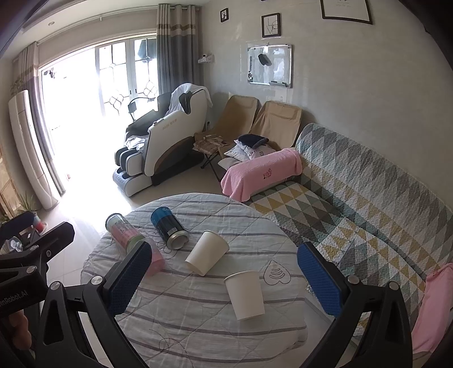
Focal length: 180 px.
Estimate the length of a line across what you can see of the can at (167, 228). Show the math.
Real size ≈ 6.0 cm
Edges: (159, 235), (178, 220)
Size in the image = √((178 - 159)² + (235 - 220)²) = 24 px
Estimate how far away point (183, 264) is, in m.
0.388
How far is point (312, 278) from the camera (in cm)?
8.8
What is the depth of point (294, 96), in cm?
129.2
